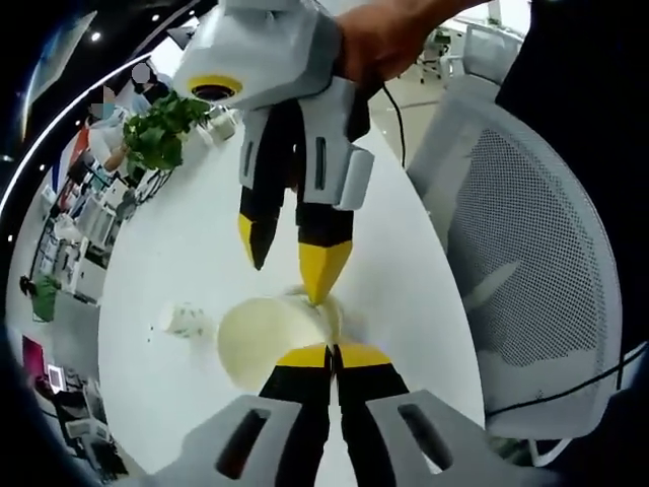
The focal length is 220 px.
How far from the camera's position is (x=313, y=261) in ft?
0.400

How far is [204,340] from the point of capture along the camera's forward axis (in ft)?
0.970

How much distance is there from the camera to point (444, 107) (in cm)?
22.5

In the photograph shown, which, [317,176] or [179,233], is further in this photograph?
[179,233]

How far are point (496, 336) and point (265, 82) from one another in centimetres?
34.4

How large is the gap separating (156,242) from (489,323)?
775mm

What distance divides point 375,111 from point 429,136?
1.916 m

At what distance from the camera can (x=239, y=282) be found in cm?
32.8

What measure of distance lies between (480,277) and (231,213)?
46.2cm

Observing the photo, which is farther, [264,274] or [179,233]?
[179,233]

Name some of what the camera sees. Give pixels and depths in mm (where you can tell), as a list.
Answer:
- cream paper cup (266, 340)
- green plant (162, 127): 407 mm
- white mesh chair (527, 254)

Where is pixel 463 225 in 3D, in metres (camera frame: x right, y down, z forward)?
(0.194, -0.024, 0.267)

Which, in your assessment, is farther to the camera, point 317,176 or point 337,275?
point 337,275

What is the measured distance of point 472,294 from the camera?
263mm

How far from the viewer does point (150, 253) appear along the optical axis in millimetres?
462

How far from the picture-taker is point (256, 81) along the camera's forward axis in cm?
7.3

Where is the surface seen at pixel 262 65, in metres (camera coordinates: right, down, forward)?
(-0.028, -0.073, 0.062)

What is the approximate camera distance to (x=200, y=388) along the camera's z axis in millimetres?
255
